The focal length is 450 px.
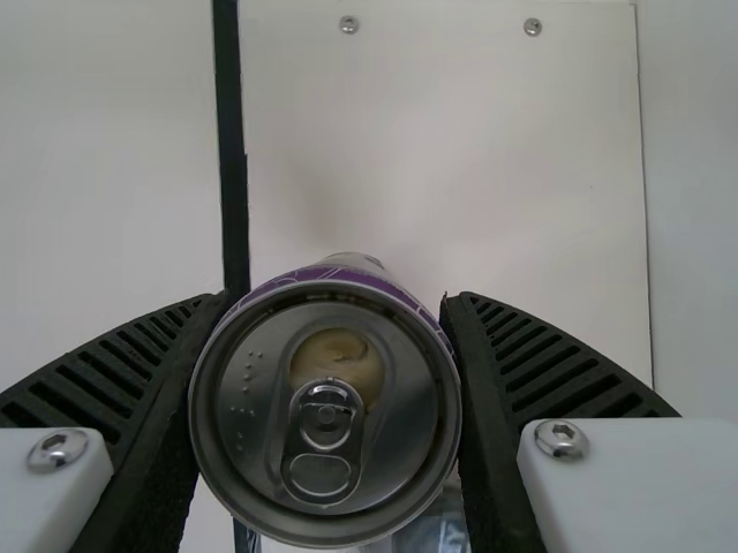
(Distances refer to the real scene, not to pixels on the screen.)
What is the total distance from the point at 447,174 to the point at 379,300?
0.851 feet

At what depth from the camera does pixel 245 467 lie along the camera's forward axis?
0.297ft

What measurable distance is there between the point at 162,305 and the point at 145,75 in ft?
0.529

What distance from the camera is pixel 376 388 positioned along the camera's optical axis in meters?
0.091

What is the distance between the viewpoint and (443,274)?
1.083 feet

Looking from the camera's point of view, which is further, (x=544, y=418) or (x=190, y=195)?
(x=190, y=195)

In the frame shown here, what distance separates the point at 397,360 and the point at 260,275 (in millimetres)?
242

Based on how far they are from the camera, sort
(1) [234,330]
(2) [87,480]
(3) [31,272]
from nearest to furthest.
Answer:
(2) [87,480] < (1) [234,330] < (3) [31,272]

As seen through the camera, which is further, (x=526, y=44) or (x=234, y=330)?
(x=526, y=44)

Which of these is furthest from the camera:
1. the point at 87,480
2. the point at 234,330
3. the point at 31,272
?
the point at 31,272

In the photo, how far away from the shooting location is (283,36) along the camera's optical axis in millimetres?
322

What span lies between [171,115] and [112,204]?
0.242 ft

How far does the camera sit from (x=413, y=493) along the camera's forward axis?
92 mm

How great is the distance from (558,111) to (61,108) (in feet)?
1.167

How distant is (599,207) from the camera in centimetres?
34.2

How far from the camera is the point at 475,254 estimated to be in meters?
0.333

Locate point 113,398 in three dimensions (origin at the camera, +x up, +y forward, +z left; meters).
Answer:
(-0.021, 0.078, 0.045)

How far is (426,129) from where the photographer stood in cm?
33.1

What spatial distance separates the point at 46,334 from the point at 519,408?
33.4cm

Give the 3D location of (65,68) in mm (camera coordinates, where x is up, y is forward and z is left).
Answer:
(143, 308, 210)

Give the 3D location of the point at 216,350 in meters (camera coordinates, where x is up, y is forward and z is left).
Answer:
(-0.015, 0.090, 0.031)

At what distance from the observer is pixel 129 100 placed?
12.28 inches
